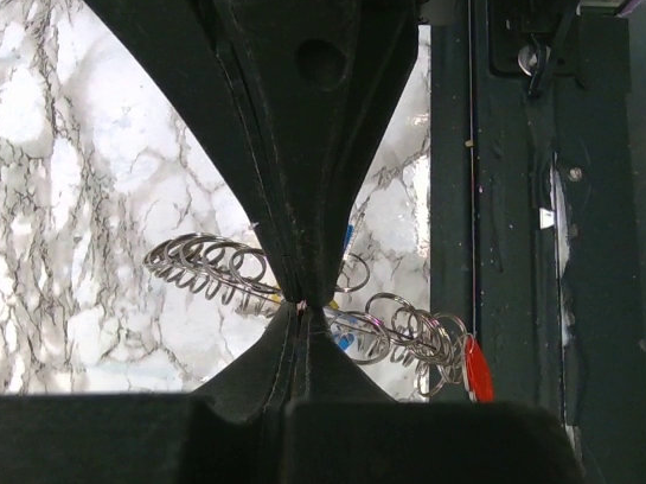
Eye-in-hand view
1. The surface at (x=370, y=25) — depth?
About 10.3cm.
2. For this photo, is the surface at (x=524, y=294) or the surface at (x=369, y=153) closer to the camera?
The surface at (x=369, y=153).
3. Tell me the distance from the viewpoint to the surface at (x=475, y=13).
About 39.3cm.
4. Estimate how far from the lens the surface at (x=4, y=317) is.
About 34.9cm.
5. Work out whether the surface at (x=373, y=89) or the surface at (x=40, y=350) is the more distant one.
The surface at (x=40, y=350).
6. Could you work out the distance between the surface at (x=370, y=25) and the surface at (x=373, y=89)?
About 1.4cm.
